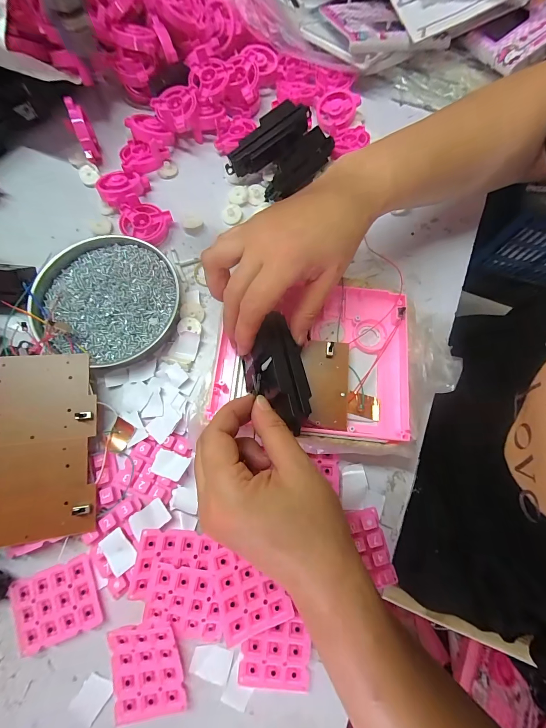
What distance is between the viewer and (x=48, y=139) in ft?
1.221

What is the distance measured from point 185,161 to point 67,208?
5.80 inches

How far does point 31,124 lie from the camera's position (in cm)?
36.9

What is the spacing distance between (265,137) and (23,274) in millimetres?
283

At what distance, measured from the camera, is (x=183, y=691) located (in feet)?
0.727

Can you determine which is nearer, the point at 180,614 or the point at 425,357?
the point at 180,614

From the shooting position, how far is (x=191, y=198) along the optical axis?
0.365 meters

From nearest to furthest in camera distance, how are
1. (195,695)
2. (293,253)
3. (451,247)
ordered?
1. (293,253)
2. (195,695)
3. (451,247)

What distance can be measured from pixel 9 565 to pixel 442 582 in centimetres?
38.6

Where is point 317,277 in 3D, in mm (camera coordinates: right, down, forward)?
(33, -64, 232)

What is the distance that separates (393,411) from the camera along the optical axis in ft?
0.873

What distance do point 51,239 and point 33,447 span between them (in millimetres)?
231

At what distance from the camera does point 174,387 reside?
0.292 metres

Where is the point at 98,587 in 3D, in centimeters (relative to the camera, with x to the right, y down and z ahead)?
(-13.4, 17.2, 24.0)

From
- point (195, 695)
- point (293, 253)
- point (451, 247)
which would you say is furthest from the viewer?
point (451, 247)

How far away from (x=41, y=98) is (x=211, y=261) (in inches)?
13.48

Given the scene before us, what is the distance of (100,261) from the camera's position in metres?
0.317

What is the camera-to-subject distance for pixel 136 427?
0.279 m

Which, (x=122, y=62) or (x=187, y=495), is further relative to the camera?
(x=122, y=62)

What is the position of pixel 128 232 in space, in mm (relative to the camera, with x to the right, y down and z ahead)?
(-154, -140, 334)

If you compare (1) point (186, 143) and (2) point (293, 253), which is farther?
(1) point (186, 143)

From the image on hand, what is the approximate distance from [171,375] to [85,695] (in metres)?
0.241

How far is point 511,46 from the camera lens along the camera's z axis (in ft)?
1.204
